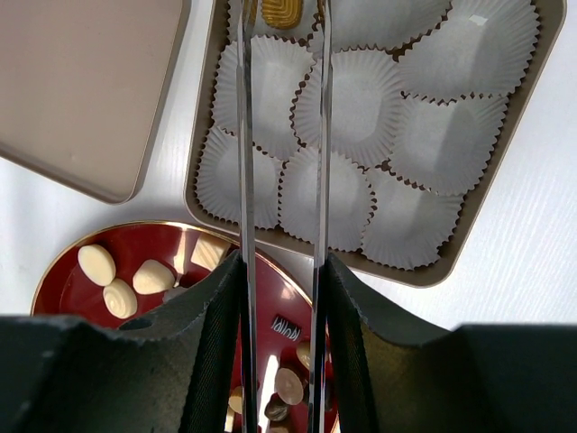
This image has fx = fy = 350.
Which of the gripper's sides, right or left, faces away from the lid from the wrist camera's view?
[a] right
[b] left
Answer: [a]
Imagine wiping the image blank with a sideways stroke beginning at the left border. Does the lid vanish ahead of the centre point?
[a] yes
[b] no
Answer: [a]
